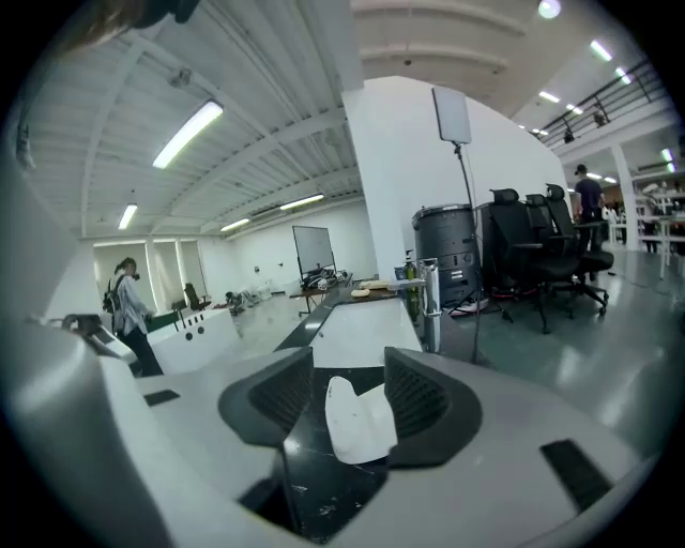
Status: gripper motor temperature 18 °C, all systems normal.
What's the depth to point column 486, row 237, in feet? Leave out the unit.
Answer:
4.9
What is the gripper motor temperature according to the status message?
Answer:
The gripper motor temperature is 18 °C.
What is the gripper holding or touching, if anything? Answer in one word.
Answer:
Paper
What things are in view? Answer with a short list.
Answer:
Office chairs, black drum, light panel, whiteboard, table, people, ceiling lights
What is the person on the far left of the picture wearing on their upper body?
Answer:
The person on the far left is wearing a light-coloured top.
